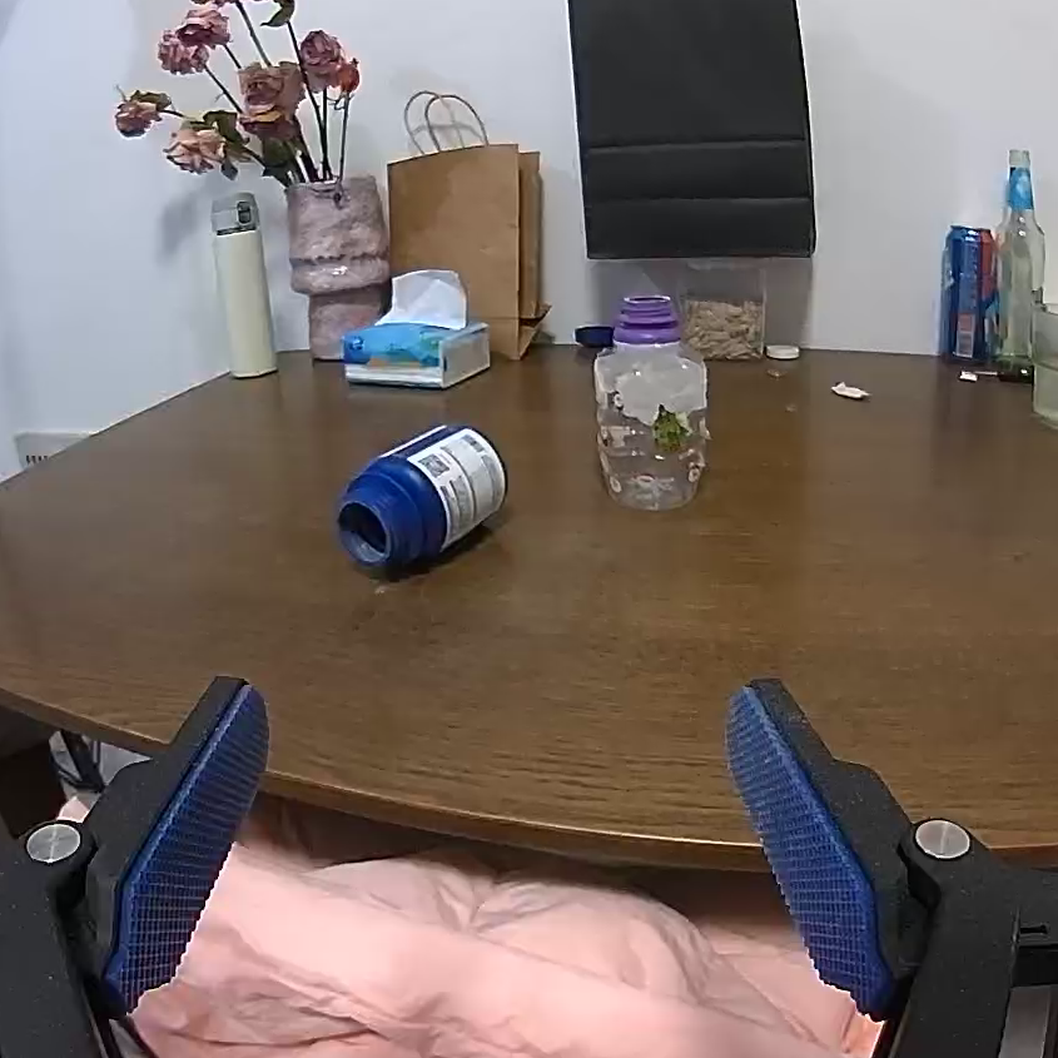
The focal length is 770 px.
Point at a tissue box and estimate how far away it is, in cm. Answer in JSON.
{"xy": [381, 356], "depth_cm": 81.9}
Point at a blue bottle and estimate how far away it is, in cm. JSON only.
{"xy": [430, 491], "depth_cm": 41.4}
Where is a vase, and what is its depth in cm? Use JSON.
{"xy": [338, 242], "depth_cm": 93.1}
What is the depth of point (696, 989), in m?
0.232
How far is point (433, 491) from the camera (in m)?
0.415
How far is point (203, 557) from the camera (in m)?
0.466
